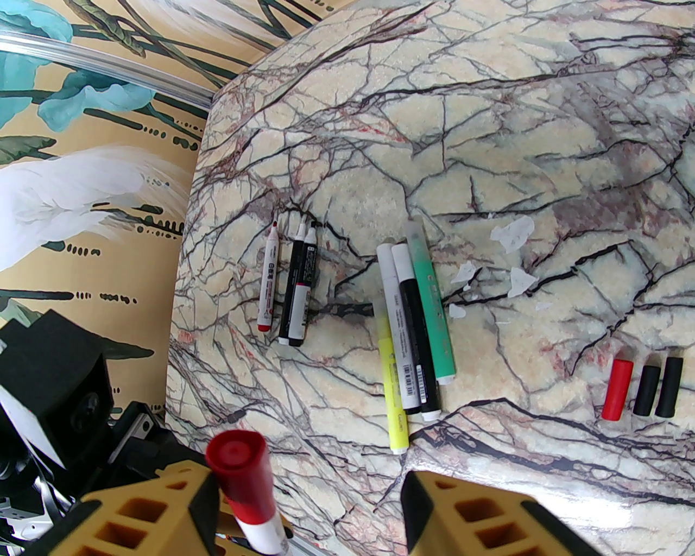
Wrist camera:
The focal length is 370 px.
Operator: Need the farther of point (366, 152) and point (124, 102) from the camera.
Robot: point (124, 102)
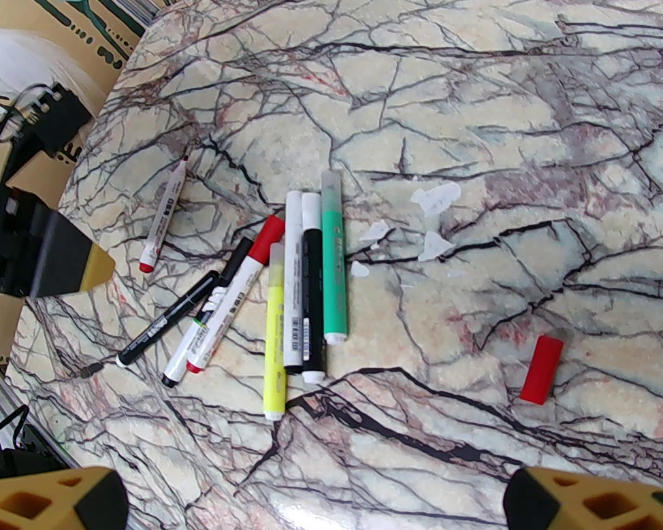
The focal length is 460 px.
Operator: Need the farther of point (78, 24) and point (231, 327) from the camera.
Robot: point (78, 24)
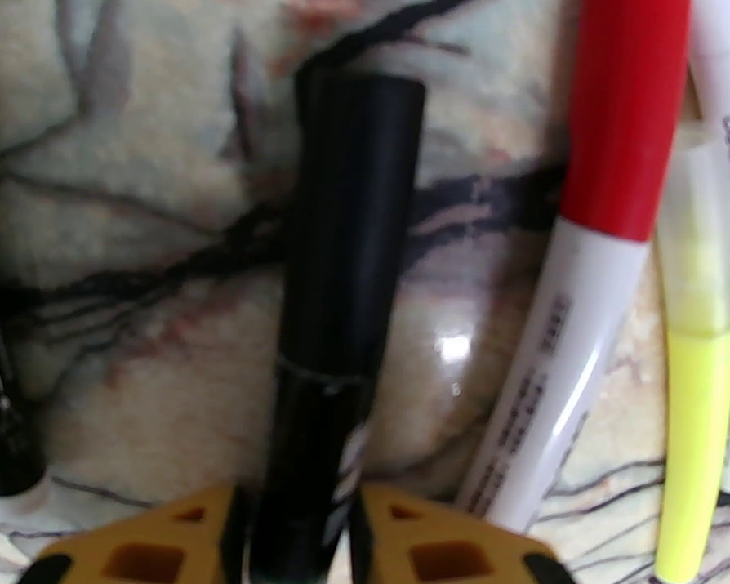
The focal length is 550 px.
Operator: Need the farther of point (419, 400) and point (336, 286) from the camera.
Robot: point (419, 400)
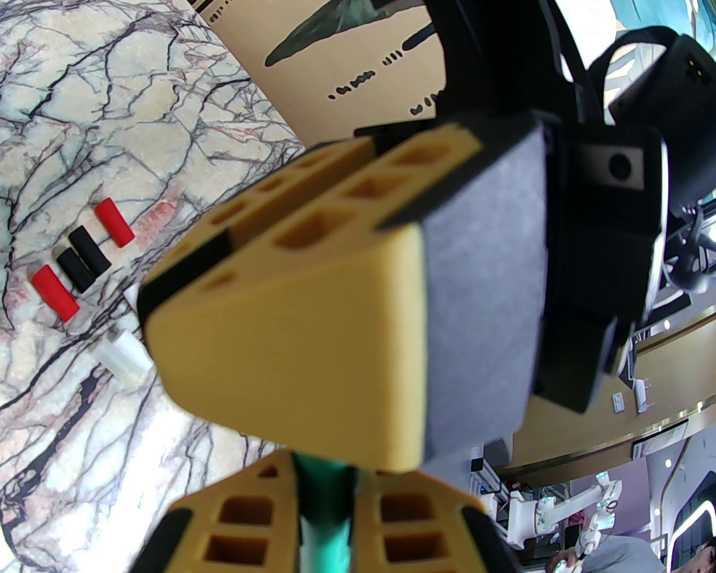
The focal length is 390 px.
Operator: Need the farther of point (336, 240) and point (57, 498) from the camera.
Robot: point (57, 498)
